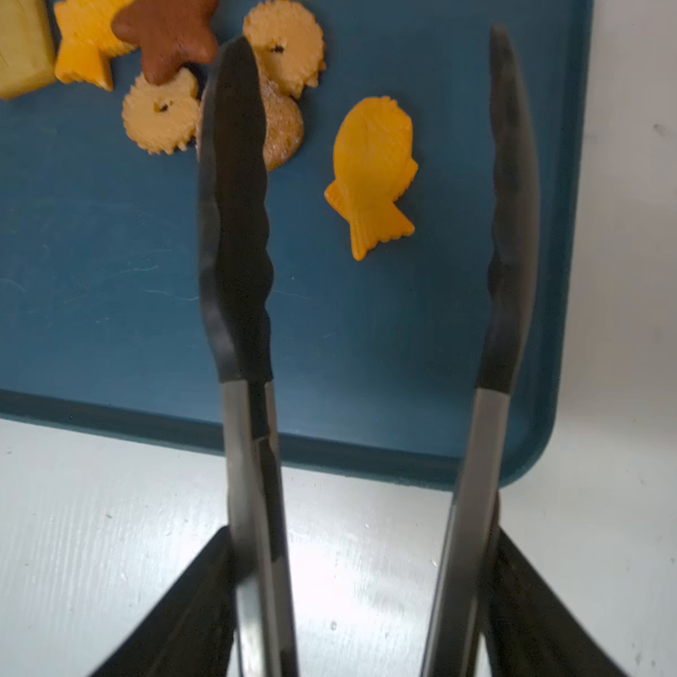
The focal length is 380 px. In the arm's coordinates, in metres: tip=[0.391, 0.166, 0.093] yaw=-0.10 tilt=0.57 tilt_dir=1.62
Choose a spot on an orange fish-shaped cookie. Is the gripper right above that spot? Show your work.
Orange fish-shaped cookie: pixel (375, 167)
Where the gripper would land: (370, 472)
Error right in the image ≈ 0.003 m
Error up in the image ≈ 0.125 m
Image right, in the arm's axes = (cos(yaw), sin(yaw)) = (cos(-0.10), sin(-0.10)) = (0.995, -0.100)
Image up, in the arm's axes = (-sin(yaw), cos(yaw)) = (0.100, 0.995)
Move = error right · image right + error up · image up = 0.003 · (0.995, -0.100) + 0.125 · (0.100, 0.995) = (0.015, 0.124) m
New position = tip + move = (0.391, 0.166) + (0.015, 0.124) = (0.406, 0.290) m
Length of the move = √(0.015² + 0.124²) = 0.125 m
Lined up (within 0.02 m)? 0.125 ≥ 0.02, so no
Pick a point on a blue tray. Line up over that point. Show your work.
Blue tray: pixel (3, 283)
Where the gripper would land: (370, 472)
Error right in the image ≈ -0.189 m
Error up in the image ≈ 0.083 m
Image right, in the arm's axes = (cos(yaw), sin(yaw)) = (cos(-0.10), sin(-0.10)) = (0.995, -0.100)
Image up, in the arm's axes = (-sin(yaw), cos(yaw)) = (0.100, 0.995)
Move = error right · image right + error up · image up = -0.189 · (0.995, -0.100) + 0.083 · (0.100, 0.995) = (-0.180, 0.101) m
New position = tip + move = (0.391, 0.166) + (-0.180, 0.101) = (0.211, 0.267) m
Length of the move = √((-0.180)² + 0.101²) = 0.206 m
Already lined up (within 0.02 m)? 0.206 ≥ 0.02, so no
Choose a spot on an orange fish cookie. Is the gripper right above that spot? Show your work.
Orange fish cookie: pixel (89, 48)
Where the gripper would land: (370, 472)
Error right in the image ≈ -0.136 m
Error up in the image ≈ 0.186 m
Image right, in the arm's axes = (cos(yaw), sin(yaw)) = (cos(-0.10), sin(-0.10)) = (0.995, -0.100)
Image up, in the arm's axes = (-sin(yaw), cos(yaw)) = (0.100, 0.995)
Move = error right · image right + error up · image up = -0.136 · (0.995, -0.100) + 0.186 · (0.100, 0.995) = (-0.117, 0.199) m
New position = tip + move = (0.391, 0.166) + (-0.117, 0.199) = (0.274, 0.365) m
Length of the move = √((-0.117)² + 0.199²) = 0.231 m
Lined up (within 0.02 m)? 0.231 ≥ 0.02, so no
